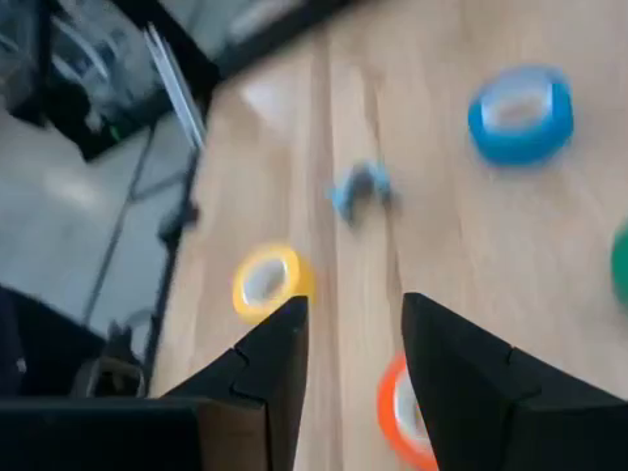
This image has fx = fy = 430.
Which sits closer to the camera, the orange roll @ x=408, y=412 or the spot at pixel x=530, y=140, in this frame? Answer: orange roll @ x=408, y=412
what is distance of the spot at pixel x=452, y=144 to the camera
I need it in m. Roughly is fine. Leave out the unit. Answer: 0.32
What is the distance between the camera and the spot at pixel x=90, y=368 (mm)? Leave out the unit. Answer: 330
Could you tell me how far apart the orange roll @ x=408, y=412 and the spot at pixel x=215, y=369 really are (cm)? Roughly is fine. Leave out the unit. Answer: 18
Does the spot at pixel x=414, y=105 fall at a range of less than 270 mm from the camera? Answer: No.
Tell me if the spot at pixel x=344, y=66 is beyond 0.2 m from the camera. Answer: Yes.
